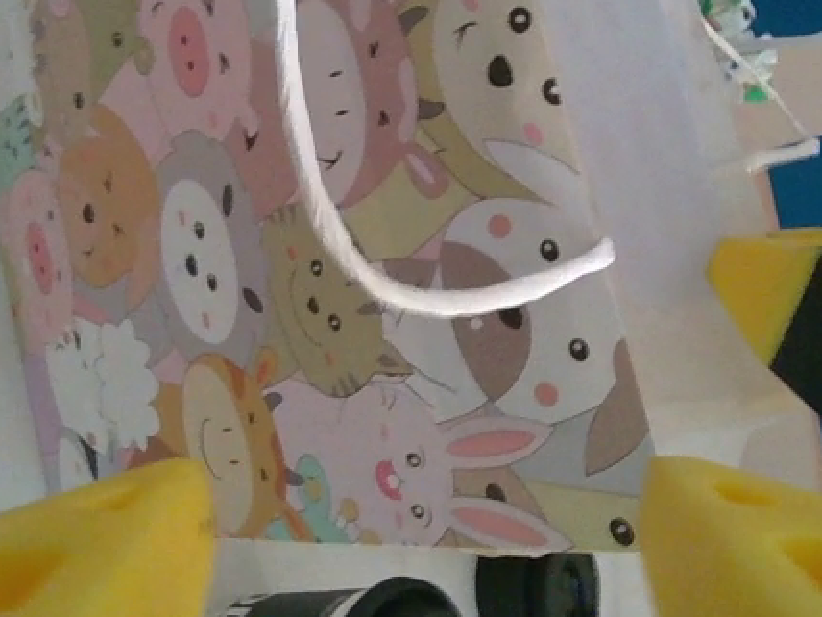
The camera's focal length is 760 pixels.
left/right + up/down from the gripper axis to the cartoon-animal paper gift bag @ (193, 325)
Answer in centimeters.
left 7.1 cm / down 6.1 cm
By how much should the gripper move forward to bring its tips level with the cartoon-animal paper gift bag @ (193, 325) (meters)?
roughly 0.127 m
